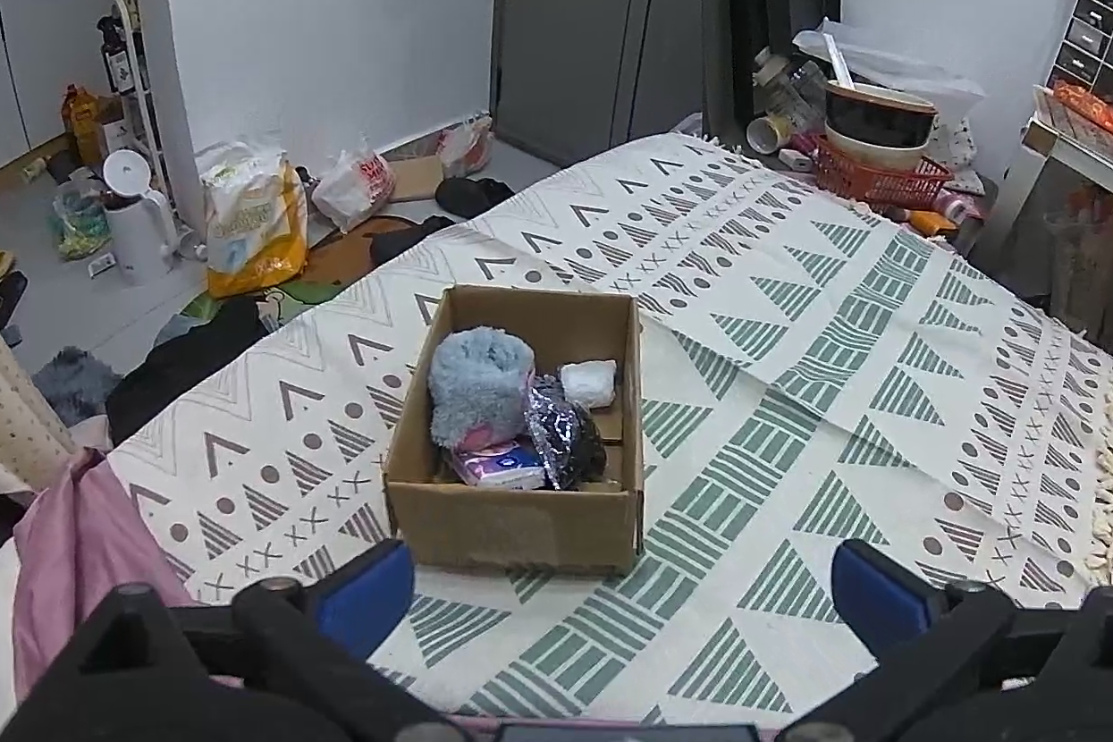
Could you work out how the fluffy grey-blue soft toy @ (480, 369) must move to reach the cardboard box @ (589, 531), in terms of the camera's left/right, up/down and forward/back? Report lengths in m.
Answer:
0.079 metres to the right, then 0.099 metres down, then 0.060 metres back.
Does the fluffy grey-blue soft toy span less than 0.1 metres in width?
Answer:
Yes.
